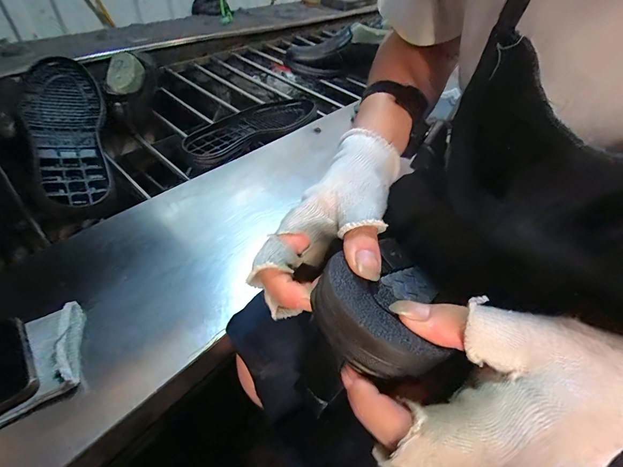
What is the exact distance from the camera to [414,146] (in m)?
0.352

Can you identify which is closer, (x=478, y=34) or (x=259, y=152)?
(x=478, y=34)

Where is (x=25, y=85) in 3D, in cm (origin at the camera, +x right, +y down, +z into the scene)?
(-42.8, -22.1, 47.4)

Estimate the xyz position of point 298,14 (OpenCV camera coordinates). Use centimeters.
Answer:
(-4.7, -79.3, 115.0)

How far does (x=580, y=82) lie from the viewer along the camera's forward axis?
18.8 centimetres

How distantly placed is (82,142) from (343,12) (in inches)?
45.16

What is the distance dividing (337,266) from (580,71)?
18.4 cm

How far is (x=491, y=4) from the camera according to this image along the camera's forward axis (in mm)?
223

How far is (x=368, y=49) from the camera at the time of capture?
803 mm

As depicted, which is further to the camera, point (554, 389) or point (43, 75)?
point (43, 75)

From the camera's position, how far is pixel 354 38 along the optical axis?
2.566 feet

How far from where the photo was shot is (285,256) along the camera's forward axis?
21.8cm

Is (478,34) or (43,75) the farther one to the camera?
(43,75)

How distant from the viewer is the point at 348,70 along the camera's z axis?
0.822 meters

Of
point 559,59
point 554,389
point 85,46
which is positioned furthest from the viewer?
point 85,46

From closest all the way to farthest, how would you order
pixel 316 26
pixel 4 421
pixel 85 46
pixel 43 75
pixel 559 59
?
1. pixel 559 59
2. pixel 4 421
3. pixel 43 75
4. pixel 85 46
5. pixel 316 26

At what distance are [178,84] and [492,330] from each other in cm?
97.5

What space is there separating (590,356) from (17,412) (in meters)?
0.368

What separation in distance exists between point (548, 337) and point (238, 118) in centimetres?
58.0

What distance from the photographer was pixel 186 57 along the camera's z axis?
33.36 inches

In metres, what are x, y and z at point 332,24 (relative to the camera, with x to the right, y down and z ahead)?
(0.081, -0.791, 1.202)

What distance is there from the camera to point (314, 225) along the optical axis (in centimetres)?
23.7

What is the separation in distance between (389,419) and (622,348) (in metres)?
0.122
